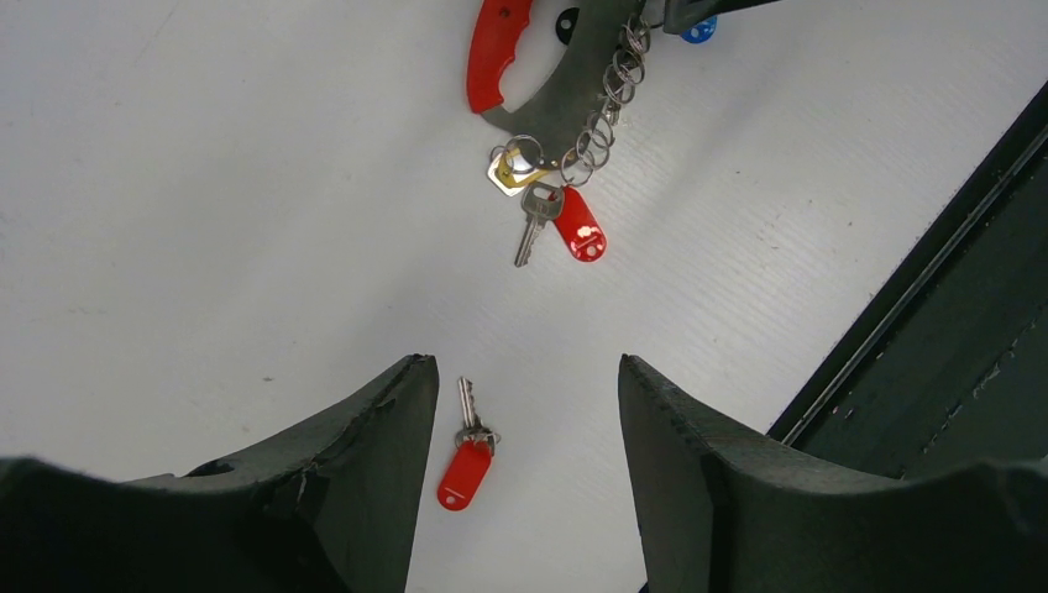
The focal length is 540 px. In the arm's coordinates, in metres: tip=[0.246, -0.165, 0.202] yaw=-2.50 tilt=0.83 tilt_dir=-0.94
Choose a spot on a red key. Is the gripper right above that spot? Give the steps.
Red key: at (580, 231)
Where the gripper would land: (526, 315)
Error right in the image ~ 0.033 m
Error up in the image ~ 0.051 m
Image right, in the arm's axes = (cos(yaw), sin(yaw)) = (cos(-2.50), sin(-2.50)) = (-0.801, -0.598)
Image up, in the arm's axes = (-sin(yaw), cos(yaw)) = (0.598, -0.801)
Move = error right * image right + error up * image up = 0.033 * (-0.801, -0.598) + 0.051 * (0.598, -0.801) = (0.004, -0.061) m
Goal = tip + move = (0.246, -0.165) + (0.004, -0.061) = (0.250, -0.226) m
Length of the move = sqrt(0.004**2 + (-0.061)**2) = 0.061 m
Lined up (within 0.02 m)? 0.061 >= 0.02, so no
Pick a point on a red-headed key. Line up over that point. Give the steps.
Red-headed key: at (475, 439)
Where the gripper would land: (526, 315)
Error right in the image ~ -0.032 m
Error up in the image ~ -0.078 m
Image right, in the arm's axes = (cos(yaw), sin(yaw)) = (cos(-2.50), sin(-2.50)) = (-0.801, -0.598)
Image up, in the arm's axes = (-sin(yaw), cos(yaw)) = (0.598, -0.801)
Move = error right * image right + error up * image up = -0.032 * (-0.801, -0.598) + (-0.078) * (0.598, -0.801) = (-0.021, 0.082) m
Goal = tip + move = (0.246, -0.165) + (-0.021, 0.082) = (0.225, -0.083) m
Length of the move = sqrt((-0.021)**2 + 0.082**2) = 0.085 m
Lined up to begin with (within 0.02 m)? 0.085 >= 0.02, so no
